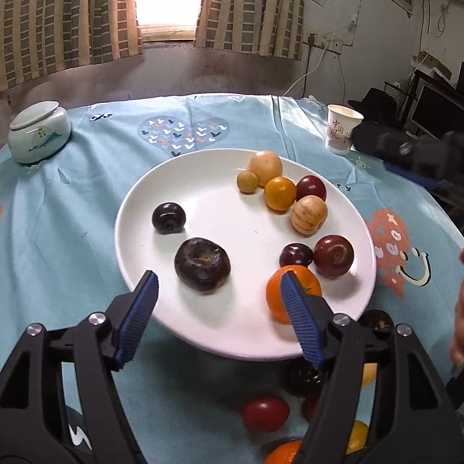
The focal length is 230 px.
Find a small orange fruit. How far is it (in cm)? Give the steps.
Location: (279, 190)
Edges: (277, 210), (282, 176)
Size in the image = sqrt((282 - 277)^2 + (210 - 176)^2) = 34 px
Real size ≈ 3.8 cm
Depth = focal length * real size / size in the image = 230 * 3.8 / 34 = 25.7 cm
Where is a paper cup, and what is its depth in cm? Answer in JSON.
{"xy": [342, 120], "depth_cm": 34.3}
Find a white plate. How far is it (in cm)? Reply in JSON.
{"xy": [229, 322], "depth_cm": 16.4}
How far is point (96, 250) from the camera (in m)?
0.209
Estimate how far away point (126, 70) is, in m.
0.798
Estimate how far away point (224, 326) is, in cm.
16.1
